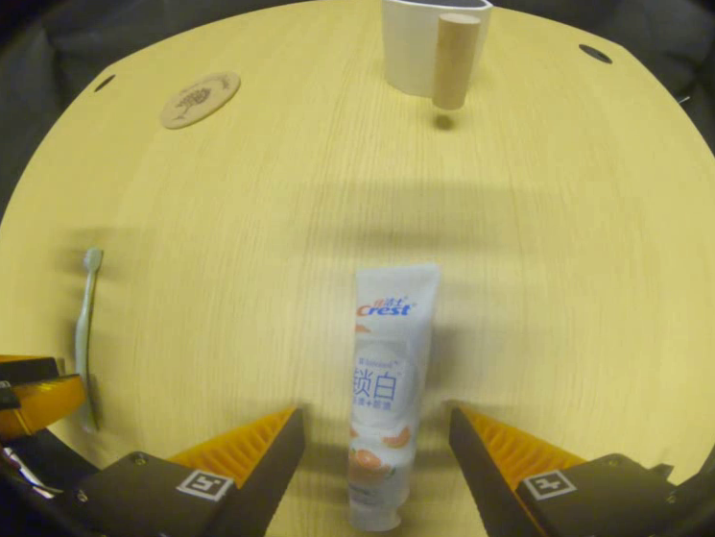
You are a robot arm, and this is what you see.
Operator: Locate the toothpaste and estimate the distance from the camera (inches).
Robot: (384, 381), 5.4in
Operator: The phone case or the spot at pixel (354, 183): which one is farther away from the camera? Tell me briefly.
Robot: This image doesn't seem to have a phone case in it.
